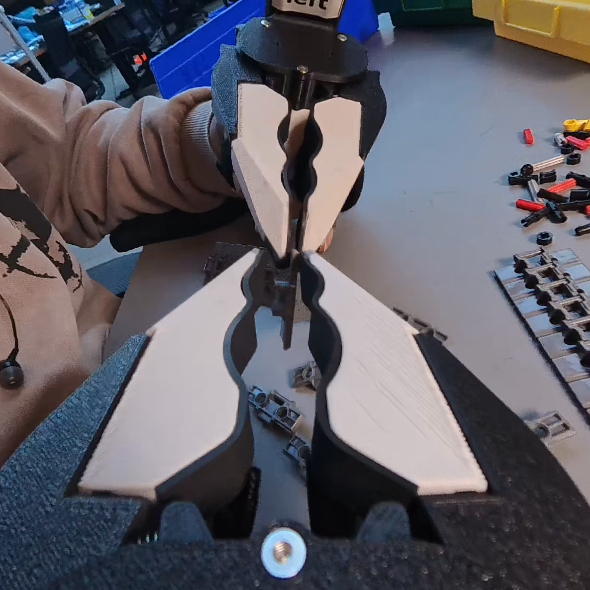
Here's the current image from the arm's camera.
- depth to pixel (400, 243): 0.265 metres
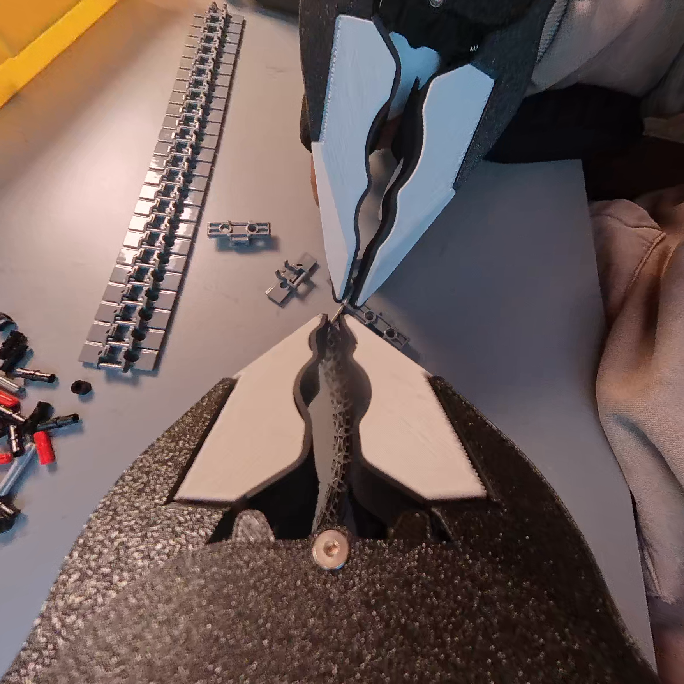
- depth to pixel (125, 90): 0.230 metres
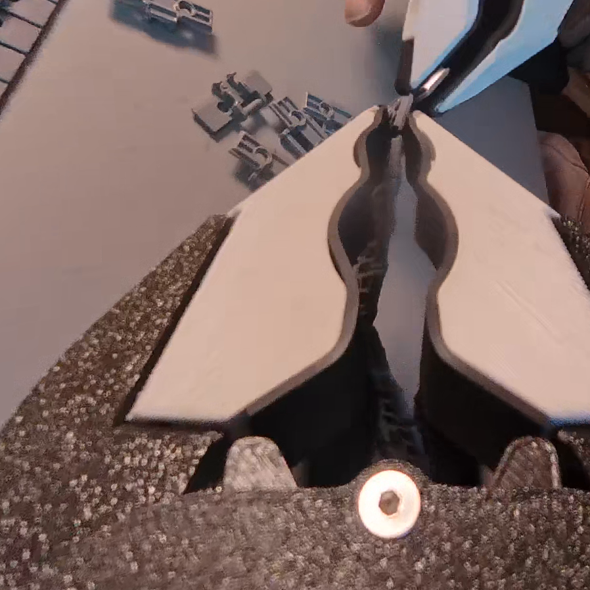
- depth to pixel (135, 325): 0.084 metres
